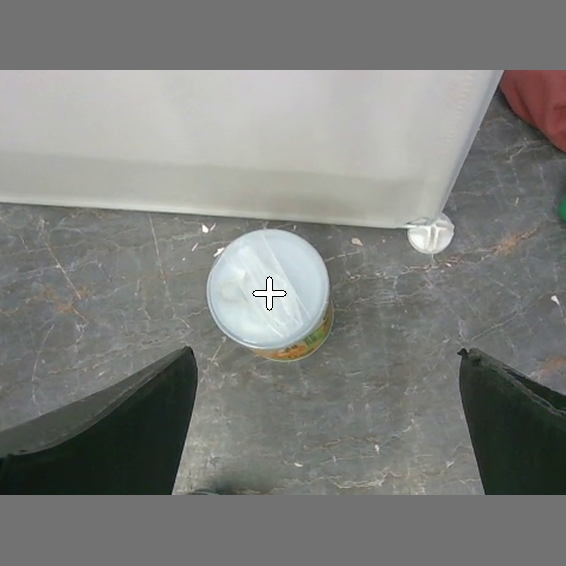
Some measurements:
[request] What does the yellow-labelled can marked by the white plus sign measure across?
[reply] 7.6 centimetres.
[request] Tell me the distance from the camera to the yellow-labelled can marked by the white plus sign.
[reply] 27.8 centimetres.
